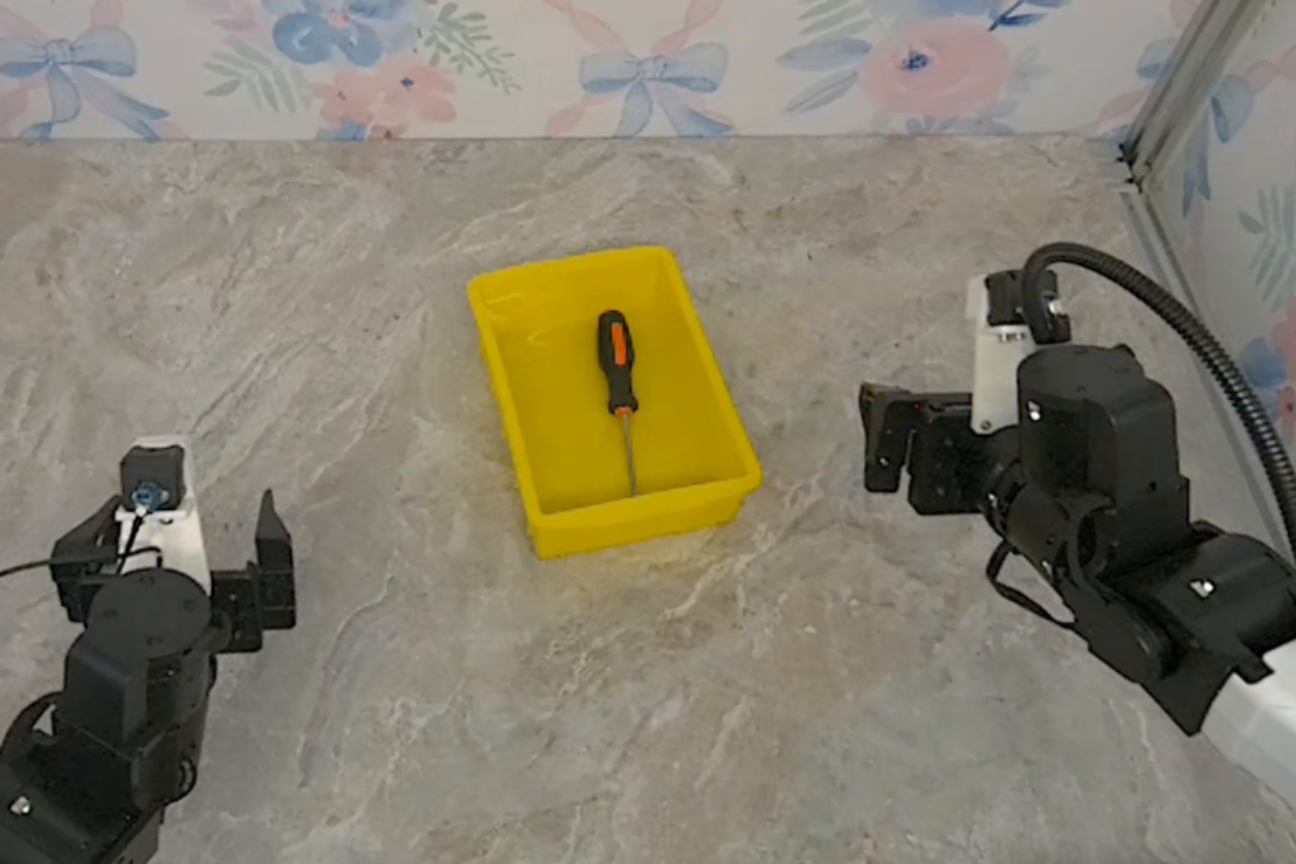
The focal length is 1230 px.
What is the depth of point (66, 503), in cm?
98.9
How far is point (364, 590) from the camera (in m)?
0.941
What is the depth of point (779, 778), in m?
0.854
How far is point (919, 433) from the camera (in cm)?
70.7
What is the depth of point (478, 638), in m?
0.917
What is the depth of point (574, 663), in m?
0.903
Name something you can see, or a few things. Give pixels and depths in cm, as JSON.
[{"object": "orange black handled screwdriver", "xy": [619, 351], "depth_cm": 103.8}, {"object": "yellow plastic bin", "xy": [584, 471], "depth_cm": 99.3}]
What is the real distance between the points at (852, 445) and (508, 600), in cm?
31.6
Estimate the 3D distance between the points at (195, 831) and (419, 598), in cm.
22.2
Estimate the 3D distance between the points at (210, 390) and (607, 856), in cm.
48.6
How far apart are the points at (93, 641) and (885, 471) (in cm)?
45.5
